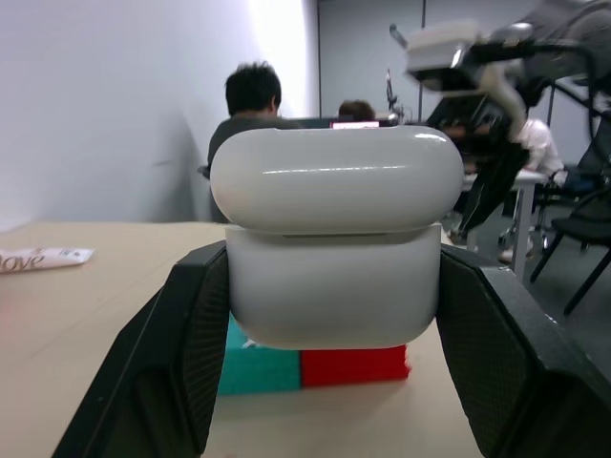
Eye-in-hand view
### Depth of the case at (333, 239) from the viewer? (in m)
0.084 m

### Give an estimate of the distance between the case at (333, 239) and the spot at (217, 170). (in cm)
3.0 cm

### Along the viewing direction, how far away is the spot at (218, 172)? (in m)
0.084 m

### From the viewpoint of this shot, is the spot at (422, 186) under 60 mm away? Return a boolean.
false

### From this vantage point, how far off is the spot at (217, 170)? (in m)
0.084 m

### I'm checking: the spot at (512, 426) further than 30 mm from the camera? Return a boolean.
true

